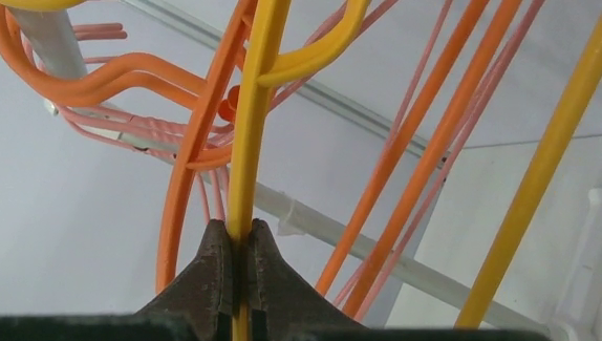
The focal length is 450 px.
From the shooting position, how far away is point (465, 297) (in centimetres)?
46.1

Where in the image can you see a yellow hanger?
(267,79)

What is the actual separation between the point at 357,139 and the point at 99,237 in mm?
510

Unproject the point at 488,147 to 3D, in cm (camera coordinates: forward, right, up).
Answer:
(78.4, 30.4, 3.8)

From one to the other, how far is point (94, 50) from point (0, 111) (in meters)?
0.189

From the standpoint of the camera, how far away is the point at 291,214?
389 millimetres

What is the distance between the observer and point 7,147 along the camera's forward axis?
0.708 metres

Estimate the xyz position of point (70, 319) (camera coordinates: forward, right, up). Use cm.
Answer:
(3.1, -1.7, -1.1)

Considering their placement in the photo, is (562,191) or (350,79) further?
(350,79)

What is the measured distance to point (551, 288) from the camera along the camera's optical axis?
0.561 meters

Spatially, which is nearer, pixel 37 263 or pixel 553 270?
pixel 553 270

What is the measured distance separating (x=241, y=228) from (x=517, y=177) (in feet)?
2.158

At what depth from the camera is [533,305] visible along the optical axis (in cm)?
57.2

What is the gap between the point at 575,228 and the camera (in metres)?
0.572

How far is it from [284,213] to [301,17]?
1.250 feet

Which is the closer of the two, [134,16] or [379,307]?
[134,16]

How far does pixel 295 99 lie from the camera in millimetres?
856

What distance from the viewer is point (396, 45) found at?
605 millimetres
